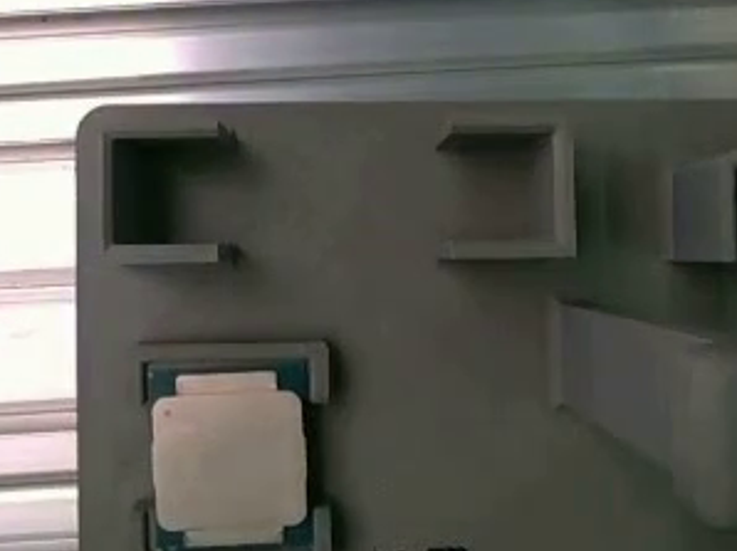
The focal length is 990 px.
From the viewpoint of this photo, point (701,510) is 0.164 meters away.
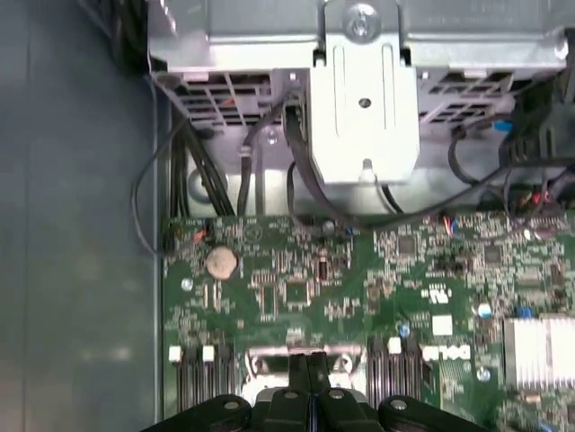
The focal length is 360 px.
From the viewpoint of this photo, point (471,305) is 0.236 meters away.
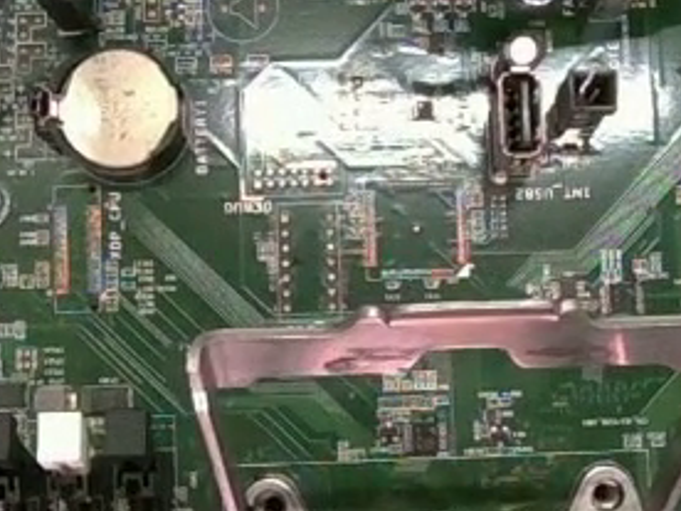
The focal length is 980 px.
From the viewpoint of this photo, point (415,472) is 0.160 meters away.
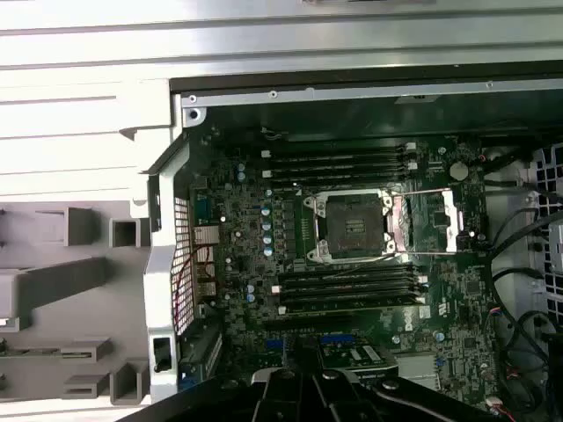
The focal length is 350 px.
From the viewpoint of this photo, point (538,315) is 0.377 meters away.
